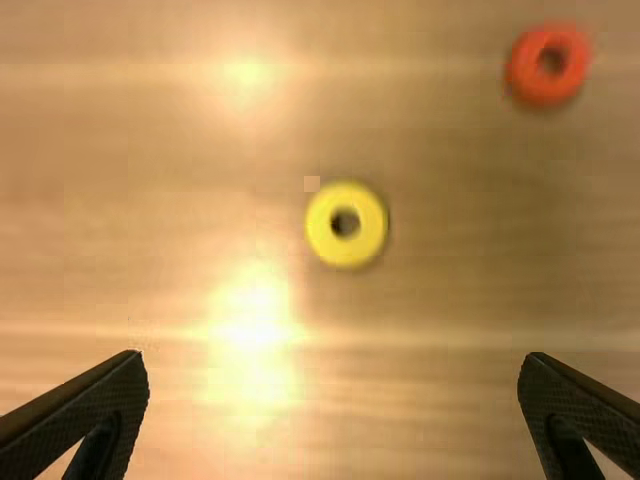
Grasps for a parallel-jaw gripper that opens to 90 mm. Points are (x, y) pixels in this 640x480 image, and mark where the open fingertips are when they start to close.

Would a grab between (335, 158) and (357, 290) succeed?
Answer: Yes

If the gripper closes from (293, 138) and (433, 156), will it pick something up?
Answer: No

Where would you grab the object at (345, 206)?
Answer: [[305, 186], [388, 263]]

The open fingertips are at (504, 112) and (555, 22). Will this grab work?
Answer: Yes

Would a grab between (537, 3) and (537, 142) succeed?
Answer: Yes

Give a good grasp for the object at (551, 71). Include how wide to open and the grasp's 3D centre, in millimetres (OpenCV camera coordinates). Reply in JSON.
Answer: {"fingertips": [[503, 32], [572, 116]], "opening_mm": 64, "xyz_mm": [126, -97, 228]}

